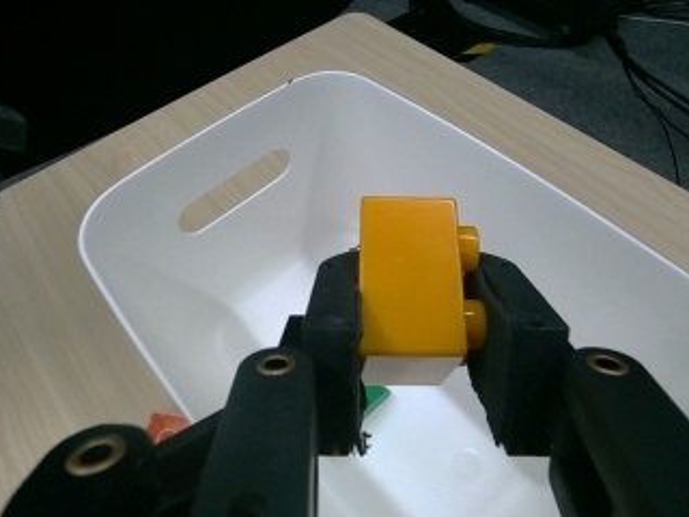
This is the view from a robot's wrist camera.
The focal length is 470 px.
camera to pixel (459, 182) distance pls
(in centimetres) roughly 26.4 cm
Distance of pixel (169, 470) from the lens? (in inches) roughly 2.6 in
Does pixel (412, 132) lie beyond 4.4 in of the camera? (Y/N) Y
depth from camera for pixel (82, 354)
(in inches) roughly 14.0 in
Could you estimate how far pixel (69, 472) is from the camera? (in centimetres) roughly 5.6 cm
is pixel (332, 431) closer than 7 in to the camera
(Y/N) Y
